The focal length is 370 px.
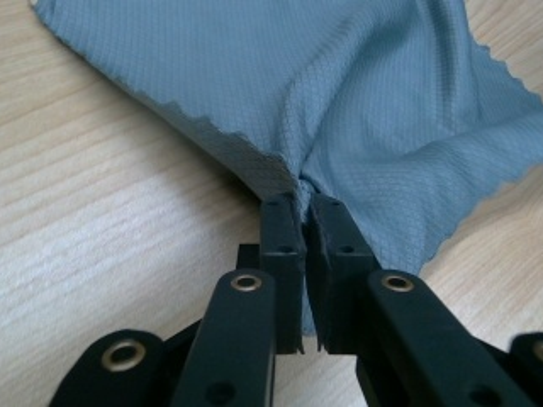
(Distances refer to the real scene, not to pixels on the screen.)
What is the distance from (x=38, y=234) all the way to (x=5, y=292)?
0.76 inches

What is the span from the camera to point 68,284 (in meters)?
0.112

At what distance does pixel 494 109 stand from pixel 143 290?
19.2cm

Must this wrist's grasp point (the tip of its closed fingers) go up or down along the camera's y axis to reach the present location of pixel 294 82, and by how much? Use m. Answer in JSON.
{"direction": "up", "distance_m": 0.057}

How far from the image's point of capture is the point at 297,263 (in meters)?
0.077

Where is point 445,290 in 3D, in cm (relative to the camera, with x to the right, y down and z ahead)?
(6.5, 3.3, 14.0)

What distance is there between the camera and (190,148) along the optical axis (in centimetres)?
14.4

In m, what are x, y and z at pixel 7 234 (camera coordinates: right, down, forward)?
(-0.084, 0.010, 0.114)

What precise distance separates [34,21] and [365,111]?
15.1 centimetres

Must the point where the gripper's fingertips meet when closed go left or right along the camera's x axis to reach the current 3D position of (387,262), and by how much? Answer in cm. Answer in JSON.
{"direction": "right", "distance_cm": 3.0}

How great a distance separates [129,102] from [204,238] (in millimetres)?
66

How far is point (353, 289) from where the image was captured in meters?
0.077

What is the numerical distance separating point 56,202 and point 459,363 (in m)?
0.124

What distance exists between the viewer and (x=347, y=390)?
0.379 ft

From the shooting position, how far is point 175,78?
0.155m

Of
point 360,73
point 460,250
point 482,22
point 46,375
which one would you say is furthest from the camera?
point 482,22

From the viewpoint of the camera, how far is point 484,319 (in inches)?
5.42

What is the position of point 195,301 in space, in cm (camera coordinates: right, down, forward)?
(-2.4, 3.1, 11.8)

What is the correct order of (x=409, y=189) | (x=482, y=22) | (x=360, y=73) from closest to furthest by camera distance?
1. (x=409, y=189)
2. (x=360, y=73)
3. (x=482, y=22)

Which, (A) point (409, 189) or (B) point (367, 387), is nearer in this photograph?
(B) point (367, 387)

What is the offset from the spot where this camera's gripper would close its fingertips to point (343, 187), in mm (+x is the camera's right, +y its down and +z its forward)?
(19, -13, 19)

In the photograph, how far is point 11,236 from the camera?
0.114 m

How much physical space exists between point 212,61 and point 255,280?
0.406ft

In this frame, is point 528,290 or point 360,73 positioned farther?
point 360,73

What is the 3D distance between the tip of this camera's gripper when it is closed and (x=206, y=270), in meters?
0.034

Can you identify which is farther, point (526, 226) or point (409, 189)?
point (526, 226)

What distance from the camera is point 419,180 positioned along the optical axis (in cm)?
13.2
